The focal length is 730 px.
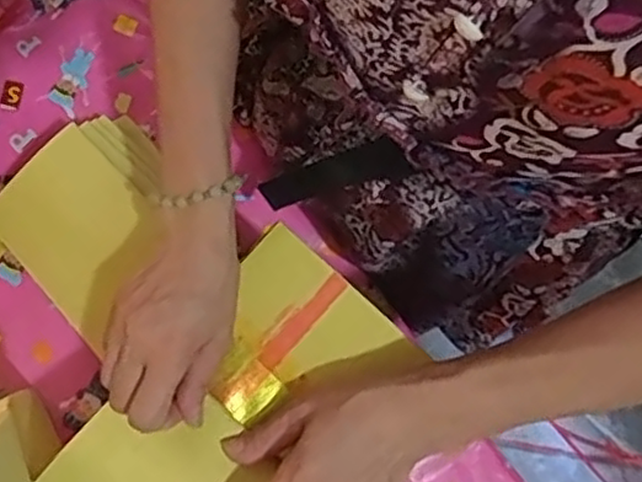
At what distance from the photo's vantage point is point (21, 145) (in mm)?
630

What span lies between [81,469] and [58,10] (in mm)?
420

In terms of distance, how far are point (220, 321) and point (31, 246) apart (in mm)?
202

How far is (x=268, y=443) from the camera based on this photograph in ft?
1.537

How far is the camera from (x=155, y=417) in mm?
442

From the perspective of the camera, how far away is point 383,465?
447mm

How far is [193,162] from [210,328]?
0.337 ft

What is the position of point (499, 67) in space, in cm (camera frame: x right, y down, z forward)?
(6.6, -6.6, 28.1)

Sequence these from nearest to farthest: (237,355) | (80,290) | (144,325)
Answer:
1. (144,325)
2. (237,355)
3. (80,290)

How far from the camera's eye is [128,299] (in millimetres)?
460

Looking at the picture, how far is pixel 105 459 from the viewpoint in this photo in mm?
465

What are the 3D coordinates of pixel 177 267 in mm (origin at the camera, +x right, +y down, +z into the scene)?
(-90, 16, 455)

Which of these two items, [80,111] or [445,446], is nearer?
[445,446]

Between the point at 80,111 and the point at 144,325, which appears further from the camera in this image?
the point at 80,111

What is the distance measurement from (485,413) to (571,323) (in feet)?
0.223

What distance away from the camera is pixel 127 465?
0.468m

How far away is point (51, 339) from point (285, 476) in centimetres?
26.5

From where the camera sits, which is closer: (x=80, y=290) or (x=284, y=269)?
(x=284, y=269)

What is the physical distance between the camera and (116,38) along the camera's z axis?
0.655m

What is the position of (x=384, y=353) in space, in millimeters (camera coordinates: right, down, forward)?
(37, 69, 490)

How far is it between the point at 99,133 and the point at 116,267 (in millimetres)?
108

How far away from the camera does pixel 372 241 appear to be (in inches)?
21.28

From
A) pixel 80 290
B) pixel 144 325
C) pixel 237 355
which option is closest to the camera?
pixel 144 325
